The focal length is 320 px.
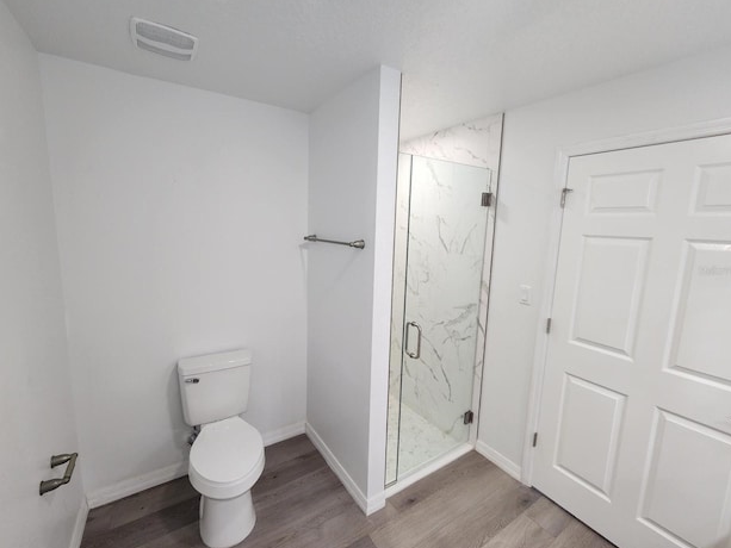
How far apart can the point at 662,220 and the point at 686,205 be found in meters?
0.09

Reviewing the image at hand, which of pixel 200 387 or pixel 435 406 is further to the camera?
pixel 435 406

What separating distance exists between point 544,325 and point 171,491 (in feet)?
7.77

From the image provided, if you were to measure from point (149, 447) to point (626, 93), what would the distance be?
123 inches

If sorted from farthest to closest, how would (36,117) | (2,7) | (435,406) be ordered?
(435,406), (36,117), (2,7)

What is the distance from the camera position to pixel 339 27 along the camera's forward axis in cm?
120

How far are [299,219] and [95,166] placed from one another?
1.10 metres

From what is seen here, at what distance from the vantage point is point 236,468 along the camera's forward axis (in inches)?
59.4

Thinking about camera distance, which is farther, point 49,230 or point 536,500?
point 536,500

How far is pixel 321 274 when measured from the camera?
2.11 meters

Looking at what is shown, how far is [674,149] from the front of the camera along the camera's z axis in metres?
1.36

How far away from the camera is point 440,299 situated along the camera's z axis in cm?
215

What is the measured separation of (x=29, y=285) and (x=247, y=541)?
1.50 m

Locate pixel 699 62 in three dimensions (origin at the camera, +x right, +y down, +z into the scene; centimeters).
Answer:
(134, -85, 129)

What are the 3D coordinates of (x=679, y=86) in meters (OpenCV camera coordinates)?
(1.31, -0.78, 1.34)

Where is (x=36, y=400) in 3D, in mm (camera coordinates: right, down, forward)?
(-1204, 464, 1164)

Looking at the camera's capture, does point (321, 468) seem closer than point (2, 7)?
No

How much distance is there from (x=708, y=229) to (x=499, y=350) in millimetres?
1183

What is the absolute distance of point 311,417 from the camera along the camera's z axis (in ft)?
7.79

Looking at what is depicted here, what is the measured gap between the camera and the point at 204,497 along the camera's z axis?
5.20 feet

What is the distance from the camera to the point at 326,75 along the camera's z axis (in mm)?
1585

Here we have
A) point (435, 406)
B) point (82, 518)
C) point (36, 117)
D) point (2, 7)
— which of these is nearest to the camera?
point (2, 7)

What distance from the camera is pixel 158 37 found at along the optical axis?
1296 millimetres
